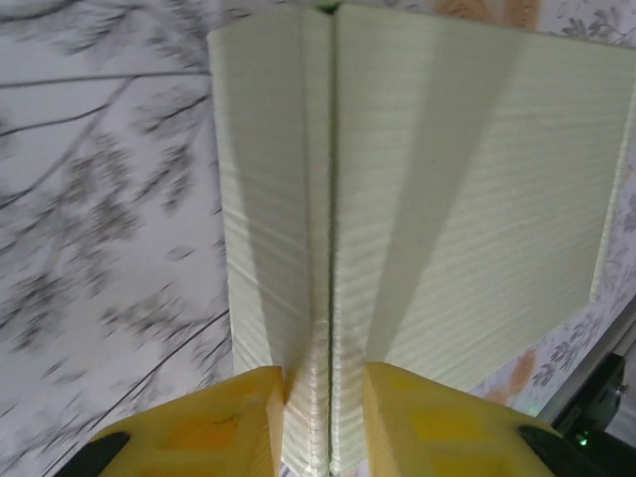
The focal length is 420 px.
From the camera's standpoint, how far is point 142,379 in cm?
10.7

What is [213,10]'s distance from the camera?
9.6 centimetres

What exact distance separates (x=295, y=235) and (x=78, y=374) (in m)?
0.064

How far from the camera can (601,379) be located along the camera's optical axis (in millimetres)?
347

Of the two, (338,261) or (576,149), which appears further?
(576,149)

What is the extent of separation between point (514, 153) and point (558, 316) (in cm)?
8.3

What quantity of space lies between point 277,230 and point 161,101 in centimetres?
4.1

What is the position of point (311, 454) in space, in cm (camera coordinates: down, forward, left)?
(4.7, 9.1, 0.1)

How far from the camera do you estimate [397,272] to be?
90 mm

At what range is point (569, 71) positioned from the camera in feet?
0.376

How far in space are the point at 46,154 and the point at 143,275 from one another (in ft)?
0.111

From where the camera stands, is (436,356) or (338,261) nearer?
(338,261)

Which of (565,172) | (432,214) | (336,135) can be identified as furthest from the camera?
(565,172)

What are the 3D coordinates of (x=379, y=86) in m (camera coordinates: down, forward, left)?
(-0.027, 0.074, -0.011)

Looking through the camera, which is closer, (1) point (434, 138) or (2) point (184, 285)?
(1) point (434, 138)

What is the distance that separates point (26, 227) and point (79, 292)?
0.059 ft

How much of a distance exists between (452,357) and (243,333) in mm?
57

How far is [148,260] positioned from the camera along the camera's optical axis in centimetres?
10.1

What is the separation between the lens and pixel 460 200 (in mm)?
97

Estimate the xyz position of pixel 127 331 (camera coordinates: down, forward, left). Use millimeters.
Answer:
(23, 102, 47)

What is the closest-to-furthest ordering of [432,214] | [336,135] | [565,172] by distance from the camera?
1. [336,135]
2. [432,214]
3. [565,172]

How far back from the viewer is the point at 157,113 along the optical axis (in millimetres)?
94

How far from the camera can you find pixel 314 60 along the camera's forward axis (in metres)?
0.067
